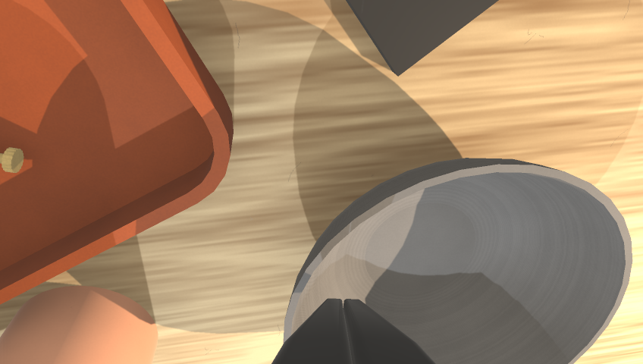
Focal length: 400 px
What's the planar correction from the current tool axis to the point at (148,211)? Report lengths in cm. Left: 7.6 centimetres and up: 3.0 centimetres
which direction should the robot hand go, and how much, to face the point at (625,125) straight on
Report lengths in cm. Right: 14.1 centimetres and up: 6.1 centimetres
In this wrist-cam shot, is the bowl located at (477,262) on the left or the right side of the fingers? Right
